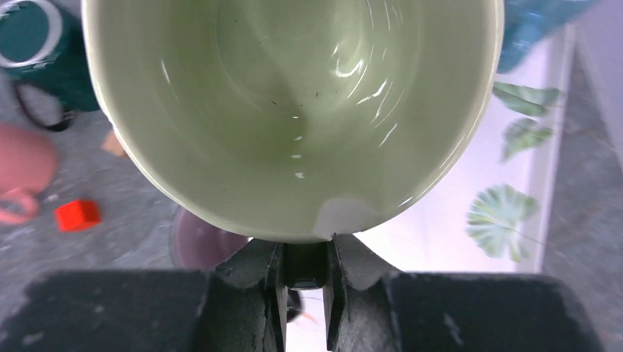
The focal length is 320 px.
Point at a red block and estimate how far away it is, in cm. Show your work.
Pixel: (76, 215)
Opposite edges: (72, 201), (82, 229)
Size in pixels = √((82 − 72)² + (229 − 201)²) = 30 px
Physical size ≈ 3.0 cm
Depth = focal length × physical size / size in pixels = 320 × 3.0 / 30 = 32.0 cm
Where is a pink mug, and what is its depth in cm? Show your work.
Pixel: (26, 149)
Opposite edges: (28, 130), (28, 220)
Size in pixels = 220 − 130 = 90 px
Physical size ≈ 9.6 cm
Depth = focal length × physical size / size in pixels = 320 × 9.6 / 90 = 34.1 cm
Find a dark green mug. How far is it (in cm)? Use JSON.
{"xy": [42, 42], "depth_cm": 28.0}
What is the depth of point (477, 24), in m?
0.090
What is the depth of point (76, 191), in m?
0.347
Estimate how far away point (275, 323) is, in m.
0.070
